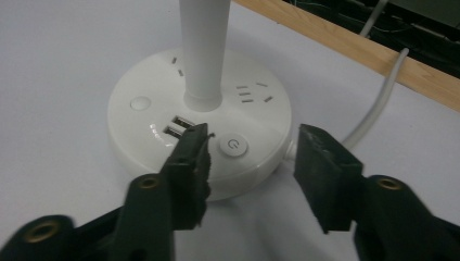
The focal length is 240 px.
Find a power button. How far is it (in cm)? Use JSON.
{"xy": [233, 145], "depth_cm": 13.2}
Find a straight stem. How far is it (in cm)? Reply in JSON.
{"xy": [203, 49], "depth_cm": 11.3}
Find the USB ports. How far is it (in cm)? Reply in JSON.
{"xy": [183, 122], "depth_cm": 13.8}
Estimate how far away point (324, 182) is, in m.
0.077
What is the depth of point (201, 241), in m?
0.129
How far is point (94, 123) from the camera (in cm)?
16.7
